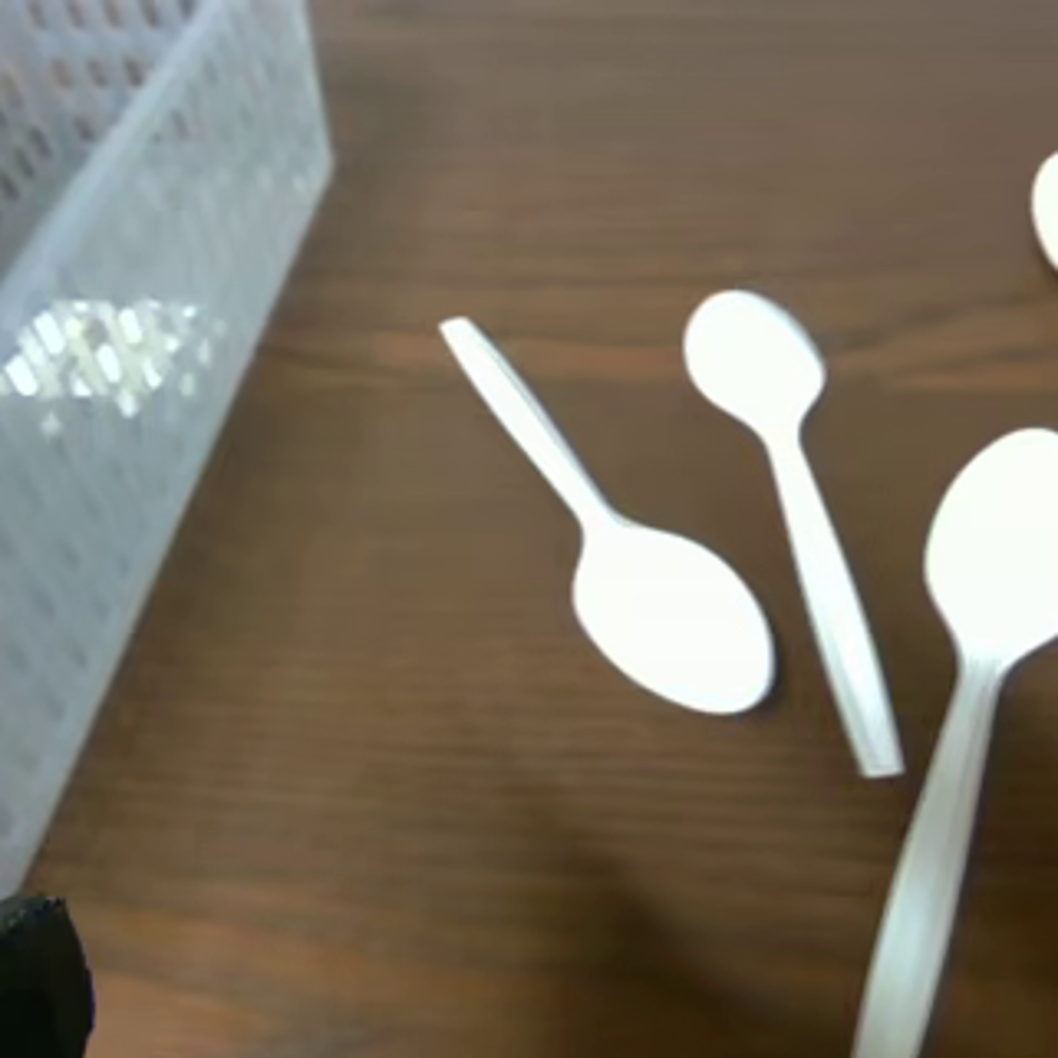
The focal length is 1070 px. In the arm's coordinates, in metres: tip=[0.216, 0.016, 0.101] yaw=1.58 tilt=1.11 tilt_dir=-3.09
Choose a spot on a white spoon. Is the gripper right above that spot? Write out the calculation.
White spoon: pixel (756, 367)
Where the gripper would land: below the image
Gap right in the image ~ 0.043 m
Gap up in the image ~ 0.210 m
Image right, in the arm's axes = (cos(yaw), sin(yaw)) = (cos(1.58), sin(1.58)) = (-0.009, 1.000)
Image up, in the arm's axes = (-sin(yaw), cos(yaw)) = (-1.000, -0.009)
Move = gap right * image right + gap up * image up = 0.043 * (-0.009, 1.000) + 0.210 * (-1.000, -0.009) = (-0.210, 0.041) m
Target = tip + move = (0.216, 0.016) + (-0.210, 0.041) = (0.006, 0.057) m
Length of the move = sqrt((-0.210)**2 + 0.041**2) = 0.214 m
Lined up (within 0.02 m)? 0.214 >= 0.02, so no
